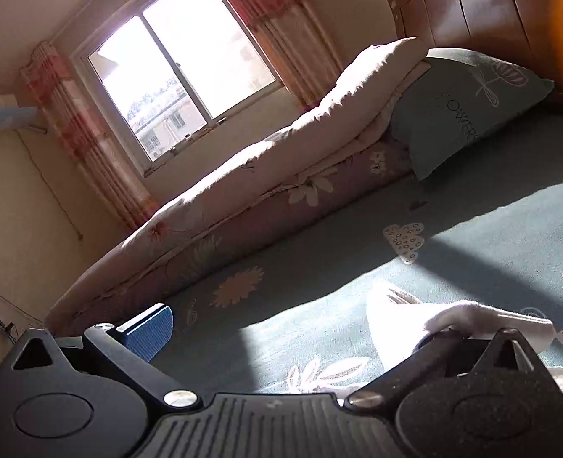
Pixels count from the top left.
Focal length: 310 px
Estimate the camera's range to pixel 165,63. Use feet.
7.2 feet
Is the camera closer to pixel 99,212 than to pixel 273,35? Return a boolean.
false
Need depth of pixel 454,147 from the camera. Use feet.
1.9 feet
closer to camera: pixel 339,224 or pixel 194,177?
pixel 339,224
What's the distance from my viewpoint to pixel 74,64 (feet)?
6.6 feet
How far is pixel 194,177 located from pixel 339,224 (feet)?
6.4 feet
